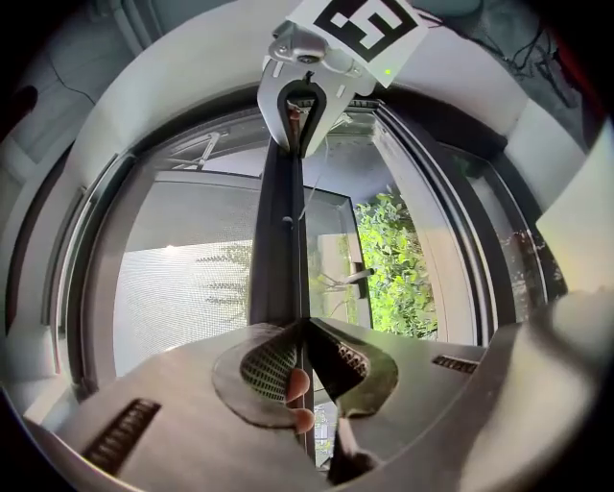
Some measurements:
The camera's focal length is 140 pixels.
> Find any bar. Give the pixel, then the depth in cm. If it isn't there, say unknown.
x=280, y=240, 12 cm
